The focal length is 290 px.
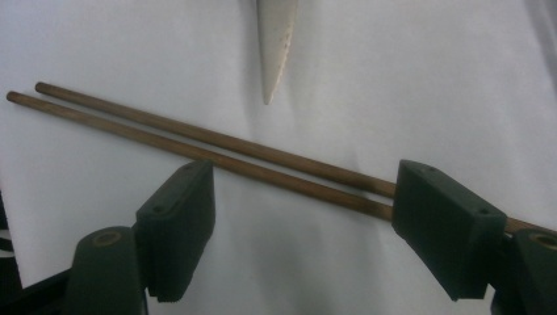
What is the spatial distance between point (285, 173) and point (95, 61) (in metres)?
0.093

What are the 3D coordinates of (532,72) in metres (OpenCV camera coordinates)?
(0.120, -0.040, 0.134)

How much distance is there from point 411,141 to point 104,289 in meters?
0.123

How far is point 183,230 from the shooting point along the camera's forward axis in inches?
2.80

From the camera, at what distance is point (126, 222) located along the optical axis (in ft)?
0.377

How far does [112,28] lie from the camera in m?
0.120

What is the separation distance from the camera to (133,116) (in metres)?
0.118

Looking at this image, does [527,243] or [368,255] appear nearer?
[527,243]

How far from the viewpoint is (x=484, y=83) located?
0.431 feet

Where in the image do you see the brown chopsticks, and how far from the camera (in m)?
(197, 148), 0.119 m

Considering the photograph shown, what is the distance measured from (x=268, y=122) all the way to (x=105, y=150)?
6.8 cm

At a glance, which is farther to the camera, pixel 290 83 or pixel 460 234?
pixel 290 83

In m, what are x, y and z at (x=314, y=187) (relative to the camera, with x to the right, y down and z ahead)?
(0.015, 0.012, 0.121)

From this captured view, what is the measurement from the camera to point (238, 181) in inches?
4.71

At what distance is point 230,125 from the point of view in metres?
0.121

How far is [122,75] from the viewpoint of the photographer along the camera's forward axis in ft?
0.390

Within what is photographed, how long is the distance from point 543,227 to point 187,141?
0.164m

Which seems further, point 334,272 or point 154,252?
point 334,272
